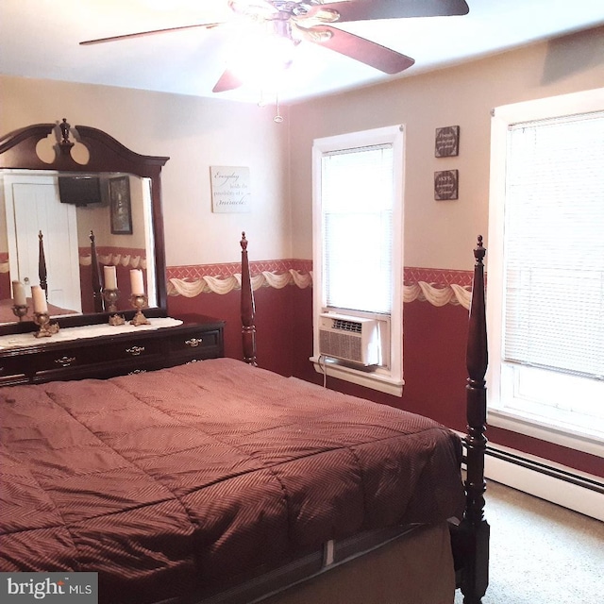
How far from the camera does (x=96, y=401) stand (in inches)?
101

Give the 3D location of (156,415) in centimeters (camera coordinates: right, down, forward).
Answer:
(-57, 44, 238)

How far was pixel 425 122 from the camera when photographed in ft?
12.1

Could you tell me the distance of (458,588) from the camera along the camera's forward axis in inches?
93.4

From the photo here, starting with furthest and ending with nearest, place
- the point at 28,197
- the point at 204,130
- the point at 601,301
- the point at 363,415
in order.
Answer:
1. the point at 204,130
2. the point at 28,197
3. the point at 601,301
4. the point at 363,415

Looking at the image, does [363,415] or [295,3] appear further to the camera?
[363,415]

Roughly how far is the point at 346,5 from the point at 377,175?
2.12m

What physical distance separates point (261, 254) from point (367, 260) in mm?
875

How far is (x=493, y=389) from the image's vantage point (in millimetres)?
3443

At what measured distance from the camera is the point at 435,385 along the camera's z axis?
3809 mm

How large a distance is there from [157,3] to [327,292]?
2.53m

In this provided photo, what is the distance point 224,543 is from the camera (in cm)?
167

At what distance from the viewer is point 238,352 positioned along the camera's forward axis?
14.9 feet

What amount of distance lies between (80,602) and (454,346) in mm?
2676

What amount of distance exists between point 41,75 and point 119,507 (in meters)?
2.79

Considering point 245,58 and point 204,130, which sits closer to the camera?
point 245,58

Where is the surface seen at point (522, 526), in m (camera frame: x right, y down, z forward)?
(1.09, 1.11, 3.00)

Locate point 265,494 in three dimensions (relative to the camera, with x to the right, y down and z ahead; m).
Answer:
(-0.11, 0.56, 1.79)

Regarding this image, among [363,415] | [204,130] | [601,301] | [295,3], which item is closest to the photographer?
[295,3]

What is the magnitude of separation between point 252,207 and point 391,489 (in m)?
2.93

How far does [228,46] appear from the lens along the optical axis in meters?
2.99

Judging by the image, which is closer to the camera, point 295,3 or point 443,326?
point 295,3

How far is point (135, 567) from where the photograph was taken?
5.05 feet
